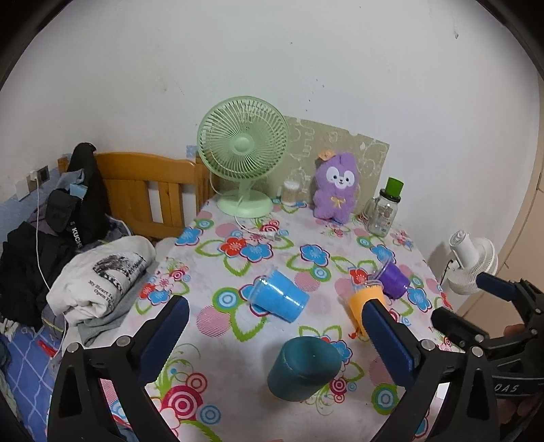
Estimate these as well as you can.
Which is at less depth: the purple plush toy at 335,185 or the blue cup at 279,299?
blue cup
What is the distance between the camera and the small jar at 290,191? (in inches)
26.2
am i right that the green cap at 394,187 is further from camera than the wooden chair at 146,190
no
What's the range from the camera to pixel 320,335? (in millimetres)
313
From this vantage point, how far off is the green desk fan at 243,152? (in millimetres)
444
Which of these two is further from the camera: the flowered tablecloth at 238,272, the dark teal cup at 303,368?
flowered tablecloth
